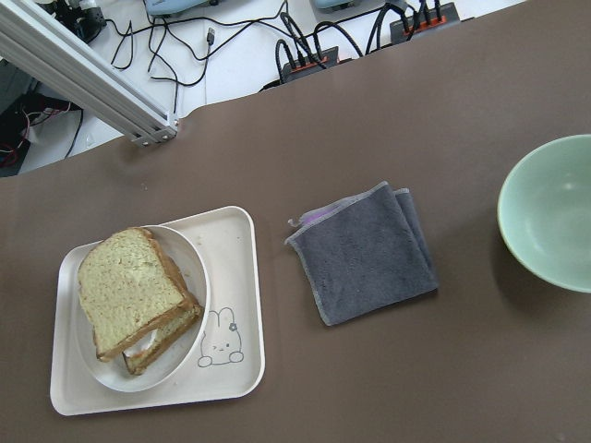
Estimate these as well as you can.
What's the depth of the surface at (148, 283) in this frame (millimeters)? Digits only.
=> 497
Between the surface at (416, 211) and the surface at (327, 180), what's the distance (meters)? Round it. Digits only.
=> 0.11
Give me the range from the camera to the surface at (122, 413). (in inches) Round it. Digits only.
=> 20
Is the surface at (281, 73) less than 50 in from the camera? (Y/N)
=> Y
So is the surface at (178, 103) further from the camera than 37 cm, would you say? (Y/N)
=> Y
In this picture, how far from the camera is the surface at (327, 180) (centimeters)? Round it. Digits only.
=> 50
